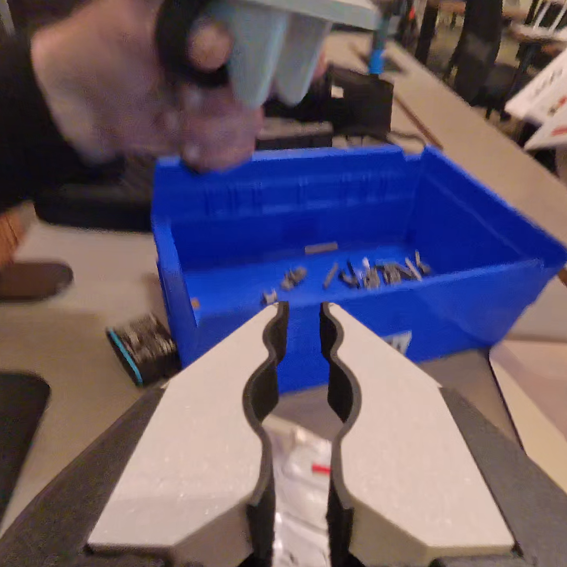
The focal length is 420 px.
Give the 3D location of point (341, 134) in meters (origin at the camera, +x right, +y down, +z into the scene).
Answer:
(0.101, -0.235, 0.751)

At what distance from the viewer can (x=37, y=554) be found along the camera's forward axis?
58 millimetres

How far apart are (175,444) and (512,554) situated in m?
0.06

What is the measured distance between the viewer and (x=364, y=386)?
0.301ft

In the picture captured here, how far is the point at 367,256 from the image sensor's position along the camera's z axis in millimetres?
477

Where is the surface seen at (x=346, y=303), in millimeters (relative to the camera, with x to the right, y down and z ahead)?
(41, 16, 262)

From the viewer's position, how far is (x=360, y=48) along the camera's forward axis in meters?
1.49

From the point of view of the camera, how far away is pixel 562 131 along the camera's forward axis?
275mm

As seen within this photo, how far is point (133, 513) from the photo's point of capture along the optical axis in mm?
64

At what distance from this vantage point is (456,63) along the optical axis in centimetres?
269.1

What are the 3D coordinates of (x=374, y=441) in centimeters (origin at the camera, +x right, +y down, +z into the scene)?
(1.8, 3.1, 7.6)

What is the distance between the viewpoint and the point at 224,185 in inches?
16.58

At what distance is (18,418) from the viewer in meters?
0.28
